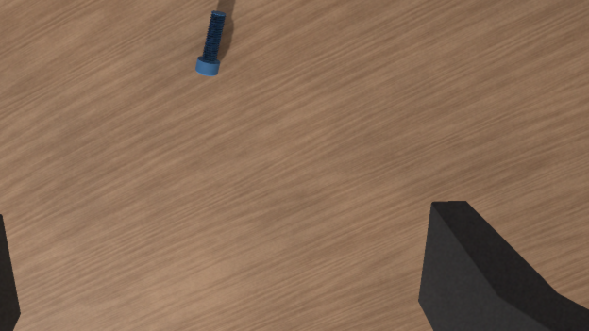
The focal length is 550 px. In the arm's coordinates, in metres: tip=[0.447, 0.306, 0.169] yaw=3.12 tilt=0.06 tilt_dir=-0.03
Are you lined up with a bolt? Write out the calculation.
Bolt: pixel (211, 46)
Going straight down, the gripper lands at: (233, 65)
Offset right in the picture ≈ -0.008 m
Offset up in the picture ≈ 0.010 m
Picture right, in the arm's axes = (cos(yaw), sin(yaw)) = (cos(3.12), sin(3.12)) = (-1.000, 0.022)
Picture up, in the arm's axes = (-sin(yaw), cos(yaw)) = (-0.022, -1.000)
Move = offset right × picture right + offset up × picture up = -0.008 × (-1.000, 0.022) + 0.010 × (-0.022, -1.000) = (0.008, -0.010) m
Goal = tip + move = (0.447, 0.306) + (0.008, -0.010) = (0.455, 0.296) m
Length of the move = √(0.008² + (-0.010)²) = 0.013 m
Lined up (within 0.02 m)? 0.013 < 0.02, so yes
